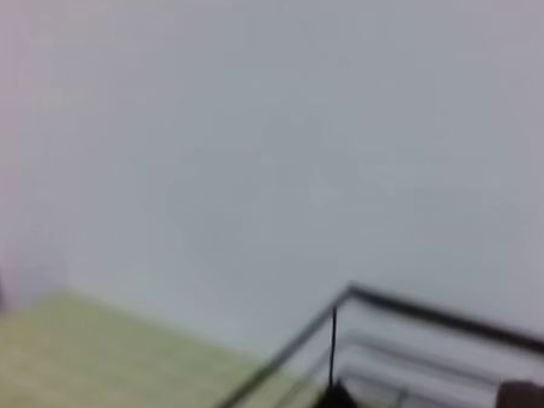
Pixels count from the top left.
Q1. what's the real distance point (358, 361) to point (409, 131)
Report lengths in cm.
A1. Approx. 23.7 centimeters

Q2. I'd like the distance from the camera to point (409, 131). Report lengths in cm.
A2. Approx. 61.7 centimeters

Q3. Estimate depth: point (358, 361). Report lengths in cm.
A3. Approx. 71.1 centimeters

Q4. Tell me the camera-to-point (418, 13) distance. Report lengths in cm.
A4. Approx. 58.7 centimeters

